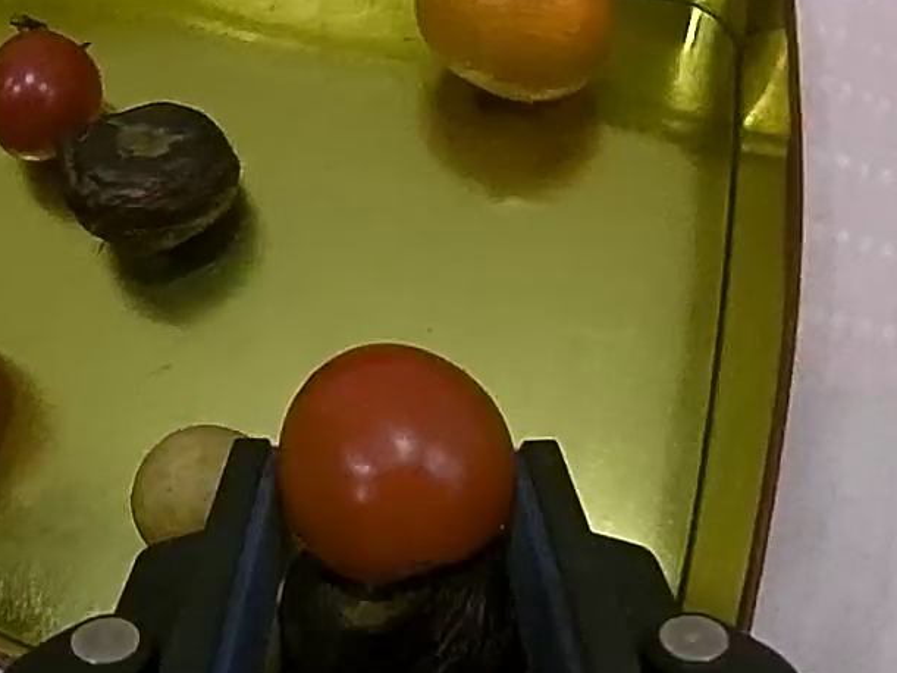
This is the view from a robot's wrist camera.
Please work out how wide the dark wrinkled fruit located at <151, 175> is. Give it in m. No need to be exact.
0.03 m.
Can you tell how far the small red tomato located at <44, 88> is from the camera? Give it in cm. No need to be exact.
18 cm.
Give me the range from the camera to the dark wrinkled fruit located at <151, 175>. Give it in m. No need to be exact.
0.17 m.
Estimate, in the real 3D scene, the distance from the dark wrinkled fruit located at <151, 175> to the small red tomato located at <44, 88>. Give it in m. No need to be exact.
0.04 m.
